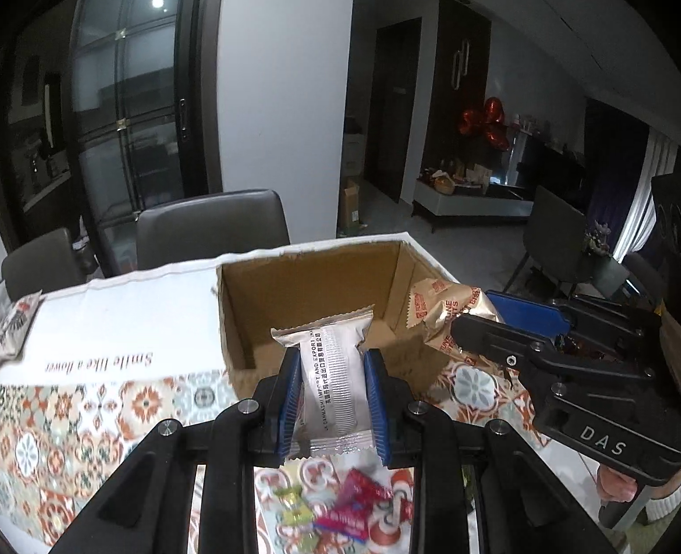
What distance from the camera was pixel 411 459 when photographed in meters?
0.066

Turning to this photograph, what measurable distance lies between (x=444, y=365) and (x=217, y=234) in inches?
21.07

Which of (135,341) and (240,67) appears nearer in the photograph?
(135,341)

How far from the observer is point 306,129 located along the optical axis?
114.7 centimetres

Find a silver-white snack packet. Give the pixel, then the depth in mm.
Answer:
(330, 375), 116 mm

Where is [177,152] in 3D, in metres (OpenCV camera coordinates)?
(-0.788, -0.618, 1.059)

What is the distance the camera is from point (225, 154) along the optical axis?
3.542ft

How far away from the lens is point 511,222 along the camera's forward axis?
2796mm

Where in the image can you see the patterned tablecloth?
(93, 411)

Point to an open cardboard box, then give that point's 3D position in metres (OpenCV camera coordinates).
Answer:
(309, 269), at (-0.037, -0.009, 0.320)

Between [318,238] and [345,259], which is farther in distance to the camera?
[318,238]

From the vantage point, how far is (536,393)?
77 mm

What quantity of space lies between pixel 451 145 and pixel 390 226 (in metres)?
1.027

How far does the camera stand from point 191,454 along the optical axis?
62 mm

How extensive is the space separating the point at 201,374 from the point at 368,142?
137.45 inches

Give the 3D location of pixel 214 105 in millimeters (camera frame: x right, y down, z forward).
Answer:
(-538, -751, 920)

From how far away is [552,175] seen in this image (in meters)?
2.536

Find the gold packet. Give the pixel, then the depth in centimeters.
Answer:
(451, 309), 13.3 centimeters

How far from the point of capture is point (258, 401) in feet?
0.275

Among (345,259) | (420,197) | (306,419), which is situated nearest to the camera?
(306,419)

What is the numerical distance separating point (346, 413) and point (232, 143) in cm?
125.9
